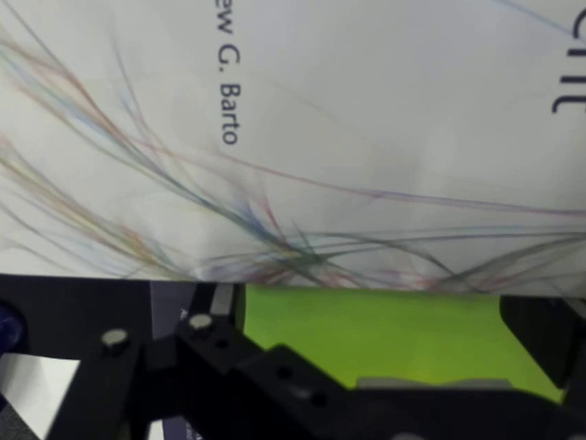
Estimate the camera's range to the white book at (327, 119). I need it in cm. 15.1
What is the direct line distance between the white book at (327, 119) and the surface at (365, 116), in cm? 1.2
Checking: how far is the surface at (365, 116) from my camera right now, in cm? 15.0
